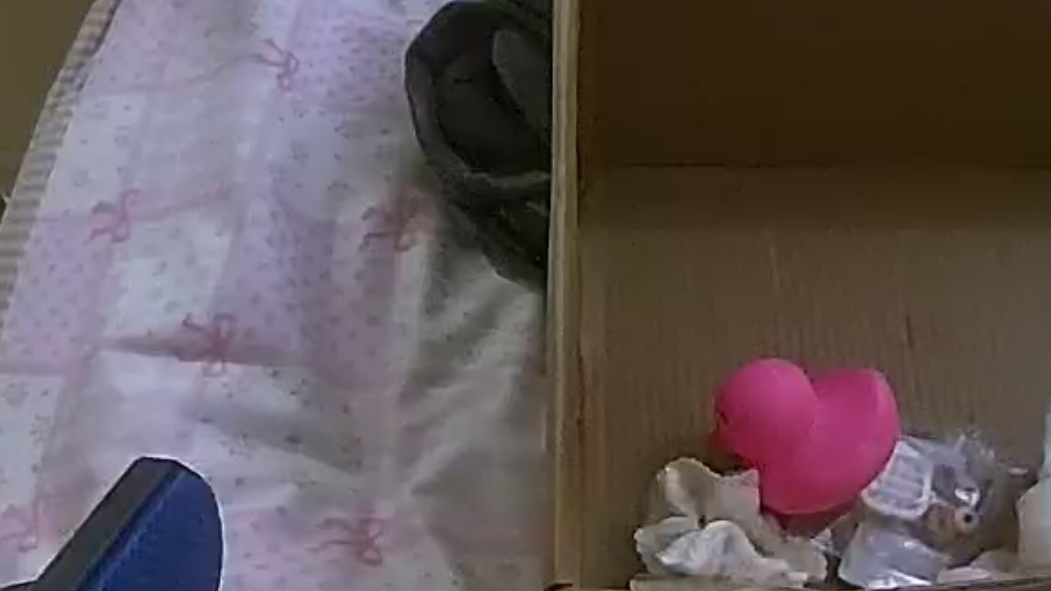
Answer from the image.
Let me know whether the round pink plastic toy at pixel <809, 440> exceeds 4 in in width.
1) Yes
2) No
2)
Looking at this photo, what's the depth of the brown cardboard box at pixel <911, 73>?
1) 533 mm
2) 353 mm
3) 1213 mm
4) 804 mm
2)
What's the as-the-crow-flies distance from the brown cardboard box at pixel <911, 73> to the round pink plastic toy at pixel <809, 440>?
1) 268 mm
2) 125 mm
2)
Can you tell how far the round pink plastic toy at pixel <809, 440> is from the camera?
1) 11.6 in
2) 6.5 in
1)
